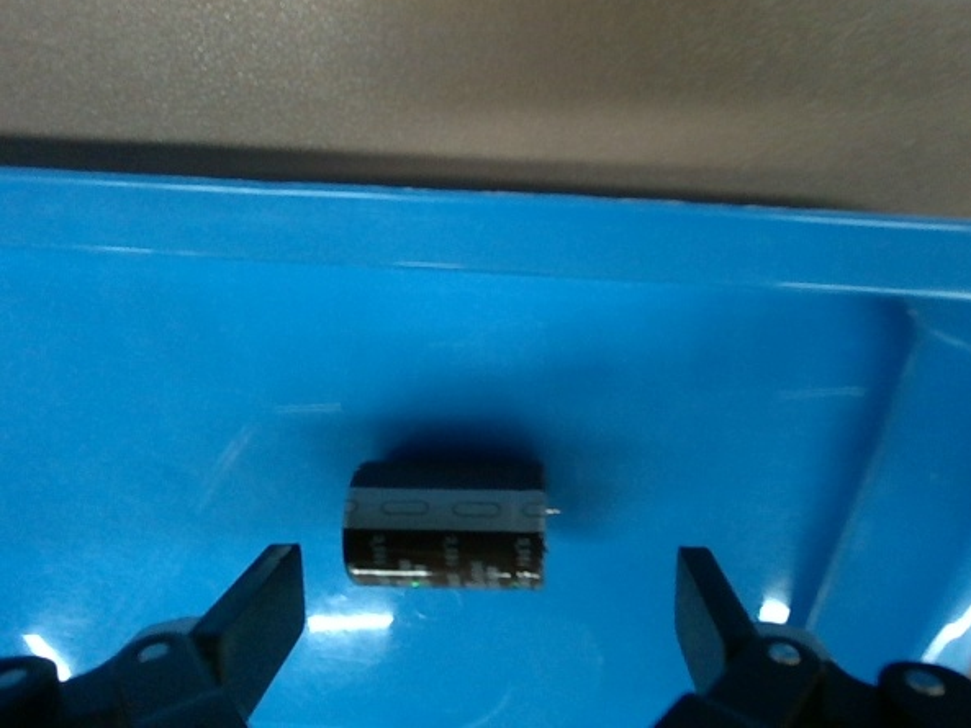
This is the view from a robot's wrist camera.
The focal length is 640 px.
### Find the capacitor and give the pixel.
column 447, row 529

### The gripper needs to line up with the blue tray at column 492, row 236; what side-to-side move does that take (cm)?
Right 0.4 centimeters

